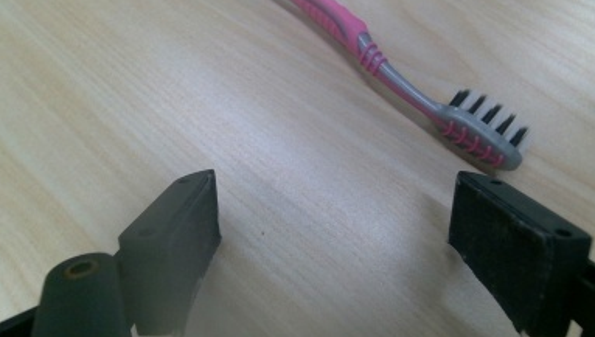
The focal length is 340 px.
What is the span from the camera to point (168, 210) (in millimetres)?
72

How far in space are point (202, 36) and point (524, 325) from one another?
13.9 cm

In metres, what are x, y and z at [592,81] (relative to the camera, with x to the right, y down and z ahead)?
(0.113, -0.033, 0.127)

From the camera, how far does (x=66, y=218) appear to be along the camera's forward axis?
0.364 ft

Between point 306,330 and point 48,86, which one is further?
point 48,86

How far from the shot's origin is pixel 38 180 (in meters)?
0.116

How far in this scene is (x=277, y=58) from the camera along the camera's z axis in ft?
0.436

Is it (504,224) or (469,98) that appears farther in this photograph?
(469,98)

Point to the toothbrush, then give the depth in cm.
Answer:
(379, 61), 12.0 cm

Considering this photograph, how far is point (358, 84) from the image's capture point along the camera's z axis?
0.419 feet

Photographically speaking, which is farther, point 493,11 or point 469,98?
point 493,11

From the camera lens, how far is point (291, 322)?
99 millimetres

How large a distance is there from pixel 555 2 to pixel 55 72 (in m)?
0.207

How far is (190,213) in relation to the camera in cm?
7.3

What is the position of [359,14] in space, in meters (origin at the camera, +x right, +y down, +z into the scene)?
(0.026, -0.064, 0.141)

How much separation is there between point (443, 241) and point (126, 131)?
115mm

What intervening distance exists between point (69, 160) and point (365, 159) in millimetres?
103

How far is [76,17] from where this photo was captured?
142mm
